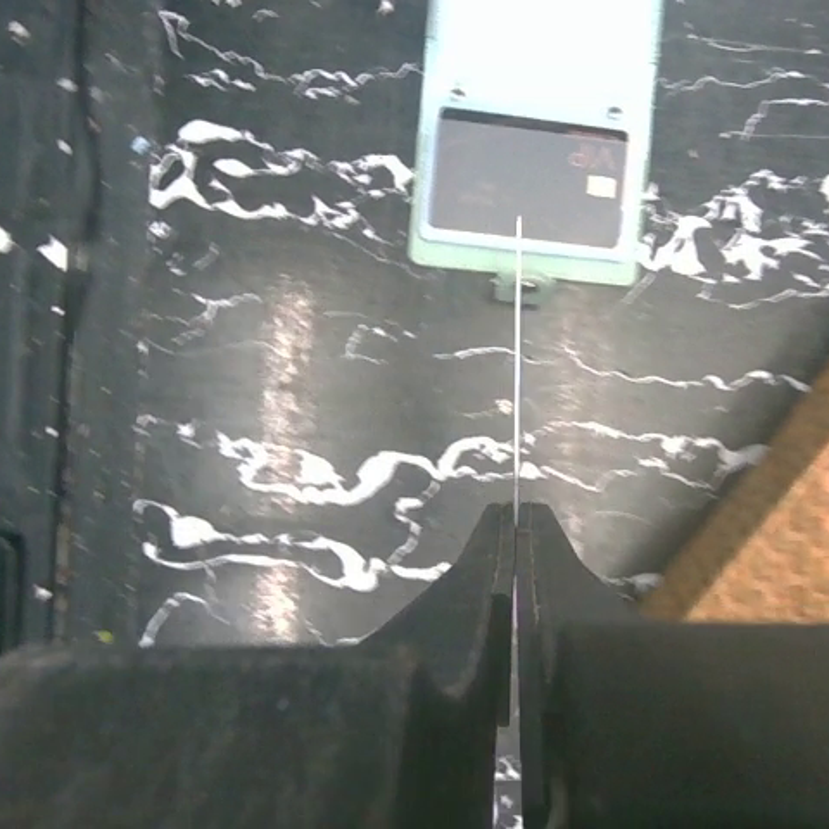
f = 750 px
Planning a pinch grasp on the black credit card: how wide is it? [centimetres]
4.8
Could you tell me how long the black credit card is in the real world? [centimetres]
8.5
